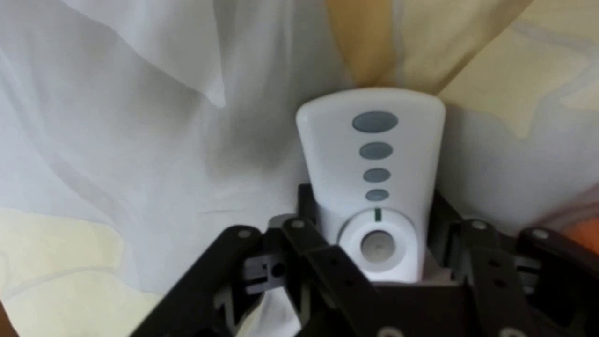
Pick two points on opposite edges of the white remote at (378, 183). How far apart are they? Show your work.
Real span ≈ 5.1 cm
Edges: (308, 173), (433, 191)
Apparent span = √((433 - 308)² + (191 - 173)²) = 126 px
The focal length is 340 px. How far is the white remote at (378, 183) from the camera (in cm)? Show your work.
Distance = focal length · real span / apparent span = 340 · 5.1 / 126 = 13.8 cm
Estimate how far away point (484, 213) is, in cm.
15.2
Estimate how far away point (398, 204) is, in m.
0.14
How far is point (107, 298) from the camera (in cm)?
19.4
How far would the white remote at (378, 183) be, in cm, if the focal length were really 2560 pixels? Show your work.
Distance = focal length · real span / apparent span = 2560 · 5.1 / 126 = 103.6 cm
